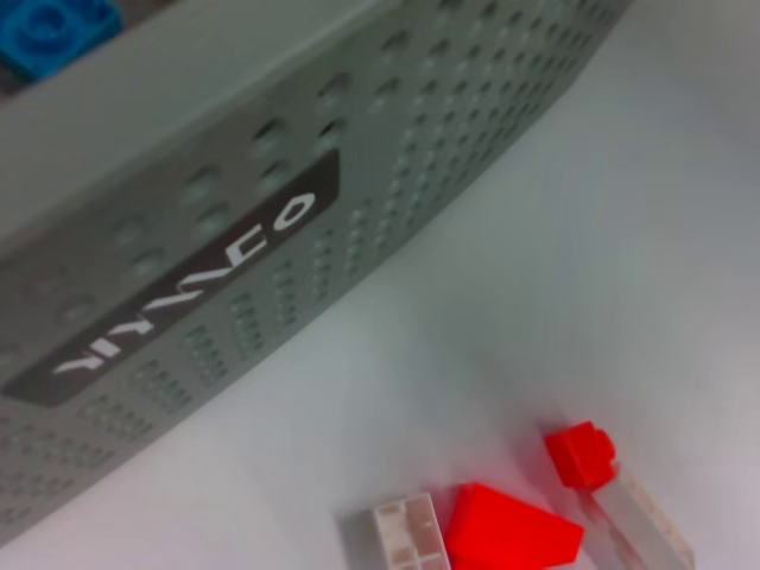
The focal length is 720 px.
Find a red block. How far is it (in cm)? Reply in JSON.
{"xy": [582, 450], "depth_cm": 19.7}
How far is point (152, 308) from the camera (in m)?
0.107
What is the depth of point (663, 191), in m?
0.236
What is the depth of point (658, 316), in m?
0.224
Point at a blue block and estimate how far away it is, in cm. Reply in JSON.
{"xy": [45, 35], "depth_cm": 21.5}
